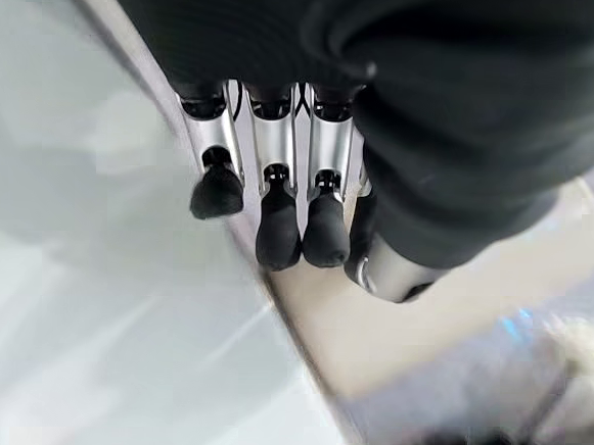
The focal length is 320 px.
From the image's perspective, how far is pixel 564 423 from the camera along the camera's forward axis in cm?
13.7

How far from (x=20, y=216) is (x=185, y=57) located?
57 mm

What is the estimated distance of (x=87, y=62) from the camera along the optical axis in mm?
117

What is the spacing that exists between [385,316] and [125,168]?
0.104 m

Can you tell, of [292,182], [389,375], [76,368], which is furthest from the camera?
[292,182]

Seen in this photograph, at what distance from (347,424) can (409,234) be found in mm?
66

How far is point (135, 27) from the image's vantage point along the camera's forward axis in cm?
6.6

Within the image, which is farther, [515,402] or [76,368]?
[515,402]

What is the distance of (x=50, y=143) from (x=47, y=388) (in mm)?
66

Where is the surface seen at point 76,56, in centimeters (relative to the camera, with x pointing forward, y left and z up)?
(11.5, 7.6, 5.7)

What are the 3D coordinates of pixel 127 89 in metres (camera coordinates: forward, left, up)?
(0.123, 0.062, 0.049)

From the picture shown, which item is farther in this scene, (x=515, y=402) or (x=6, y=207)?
(x=515, y=402)

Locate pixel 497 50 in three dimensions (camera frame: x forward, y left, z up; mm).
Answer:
(37, -24, 20)

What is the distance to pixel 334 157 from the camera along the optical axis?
12.4cm

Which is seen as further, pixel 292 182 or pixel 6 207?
pixel 292 182

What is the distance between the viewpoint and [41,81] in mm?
103

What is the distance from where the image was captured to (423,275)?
74 millimetres

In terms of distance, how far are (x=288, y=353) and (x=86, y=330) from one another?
0.059m

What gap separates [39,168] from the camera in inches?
3.55

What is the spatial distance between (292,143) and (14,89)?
8.8cm

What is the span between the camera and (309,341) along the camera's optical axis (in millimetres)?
106

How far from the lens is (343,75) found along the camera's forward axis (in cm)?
6.4

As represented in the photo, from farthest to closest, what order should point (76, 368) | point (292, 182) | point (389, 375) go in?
point (292, 182)
point (389, 375)
point (76, 368)
